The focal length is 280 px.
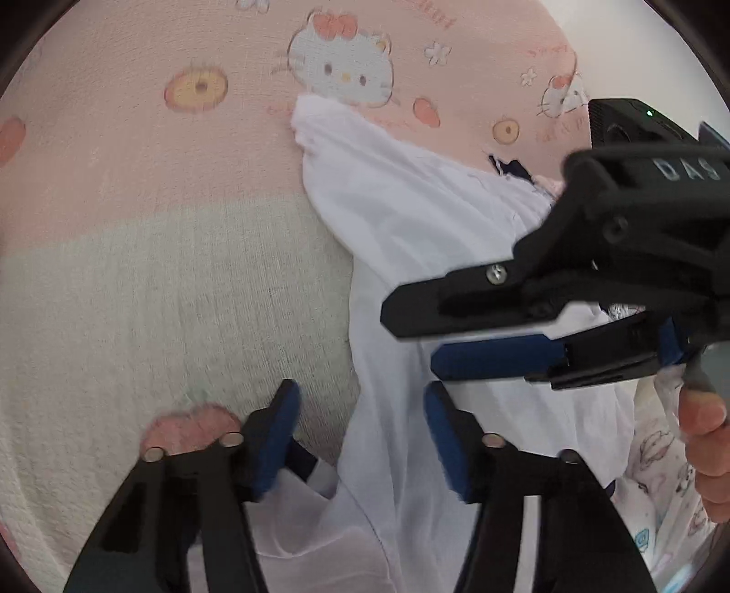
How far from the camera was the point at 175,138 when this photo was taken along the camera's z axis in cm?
16.6

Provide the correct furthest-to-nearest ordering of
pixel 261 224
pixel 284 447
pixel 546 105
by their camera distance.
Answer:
pixel 546 105, pixel 261 224, pixel 284 447

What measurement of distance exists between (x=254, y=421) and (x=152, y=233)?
5.11 inches

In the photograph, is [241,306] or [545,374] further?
[241,306]

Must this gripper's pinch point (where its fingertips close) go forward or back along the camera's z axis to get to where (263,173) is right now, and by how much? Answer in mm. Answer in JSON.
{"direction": "forward", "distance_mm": 54}

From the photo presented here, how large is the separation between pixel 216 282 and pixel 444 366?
4.86 inches

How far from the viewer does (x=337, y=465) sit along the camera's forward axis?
114mm

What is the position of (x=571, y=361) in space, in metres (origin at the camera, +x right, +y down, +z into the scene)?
(0.083, 0.021, 0.088)

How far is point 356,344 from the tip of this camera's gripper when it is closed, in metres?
0.02

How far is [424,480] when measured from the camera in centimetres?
12.1

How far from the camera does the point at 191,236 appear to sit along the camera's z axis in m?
0.14

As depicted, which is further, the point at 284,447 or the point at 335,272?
the point at 335,272

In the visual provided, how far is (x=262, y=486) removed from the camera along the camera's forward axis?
0.213 feet

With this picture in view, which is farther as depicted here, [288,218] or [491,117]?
[491,117]

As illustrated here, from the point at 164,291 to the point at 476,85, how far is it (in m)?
0.59

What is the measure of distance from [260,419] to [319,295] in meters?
0.08

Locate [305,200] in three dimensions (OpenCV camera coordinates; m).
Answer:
(-0.041, -0.078, 0.188)

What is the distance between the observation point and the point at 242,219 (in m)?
0.16

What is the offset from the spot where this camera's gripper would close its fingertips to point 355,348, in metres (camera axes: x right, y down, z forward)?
(-0.004, -0.014, 0.016)

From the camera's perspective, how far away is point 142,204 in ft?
0.44

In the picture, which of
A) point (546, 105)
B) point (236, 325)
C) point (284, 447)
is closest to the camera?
point (284, 447)

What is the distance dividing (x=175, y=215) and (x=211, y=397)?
11.5cm

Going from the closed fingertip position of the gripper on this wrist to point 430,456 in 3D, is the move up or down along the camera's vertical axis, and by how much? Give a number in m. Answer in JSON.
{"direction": "down", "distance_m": 0.042}

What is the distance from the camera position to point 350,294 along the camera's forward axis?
0.541 ft

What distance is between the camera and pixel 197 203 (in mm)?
151

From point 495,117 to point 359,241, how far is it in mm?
526

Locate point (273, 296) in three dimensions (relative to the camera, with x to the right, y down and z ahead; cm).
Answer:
(-4.8, -0.6, 14.5)
